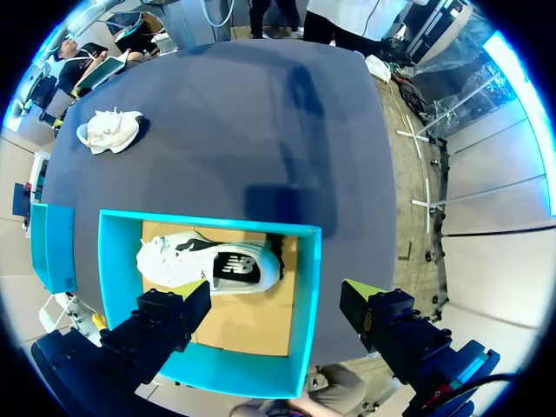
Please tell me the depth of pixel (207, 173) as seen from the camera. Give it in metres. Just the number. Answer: 0.369
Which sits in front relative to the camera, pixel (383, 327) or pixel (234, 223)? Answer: pixel (383, 327)
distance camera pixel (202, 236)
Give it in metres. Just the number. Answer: 0.344
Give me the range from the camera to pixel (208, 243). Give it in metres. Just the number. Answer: 0.297
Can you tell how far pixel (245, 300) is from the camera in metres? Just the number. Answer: 0.337
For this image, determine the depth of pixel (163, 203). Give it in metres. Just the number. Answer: 0.359
